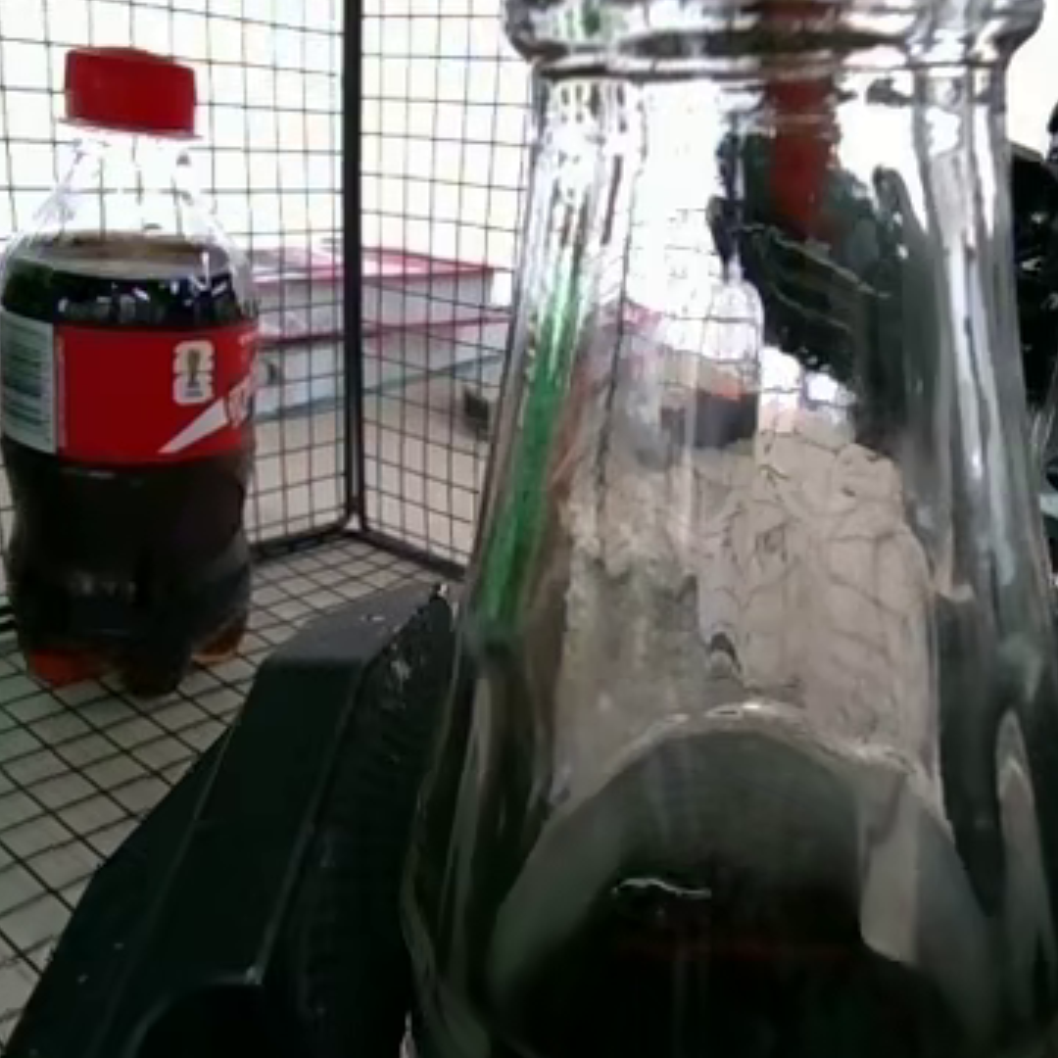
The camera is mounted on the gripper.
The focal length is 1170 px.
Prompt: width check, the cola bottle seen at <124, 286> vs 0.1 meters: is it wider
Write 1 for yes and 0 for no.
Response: 0

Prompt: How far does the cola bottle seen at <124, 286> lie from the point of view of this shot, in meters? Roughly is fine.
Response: It's 0.29 meters away.

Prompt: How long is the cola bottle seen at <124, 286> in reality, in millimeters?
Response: Best guess, 163 millimeters.

